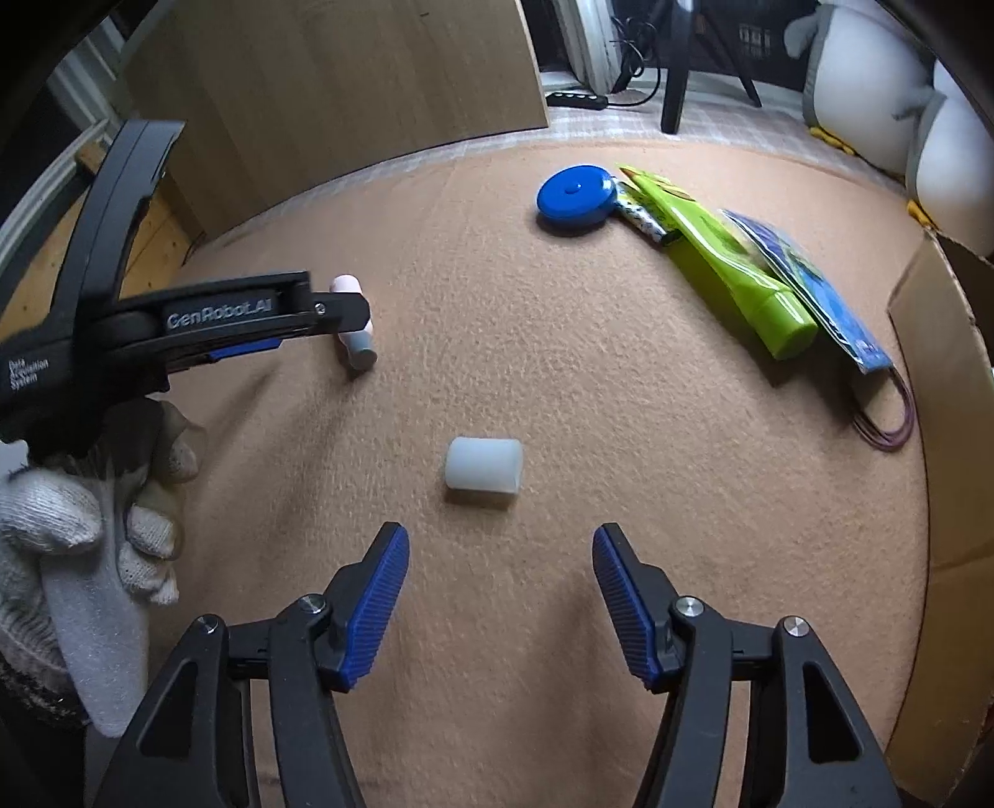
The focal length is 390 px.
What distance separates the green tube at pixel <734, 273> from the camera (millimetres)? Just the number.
136
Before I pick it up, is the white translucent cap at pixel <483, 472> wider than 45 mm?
No
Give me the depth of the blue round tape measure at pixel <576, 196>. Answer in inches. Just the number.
7.4
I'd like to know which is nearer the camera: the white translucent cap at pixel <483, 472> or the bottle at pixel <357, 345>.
white translucent cap
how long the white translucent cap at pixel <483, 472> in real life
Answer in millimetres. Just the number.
31
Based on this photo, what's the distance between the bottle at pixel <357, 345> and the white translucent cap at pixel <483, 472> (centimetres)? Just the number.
10.0
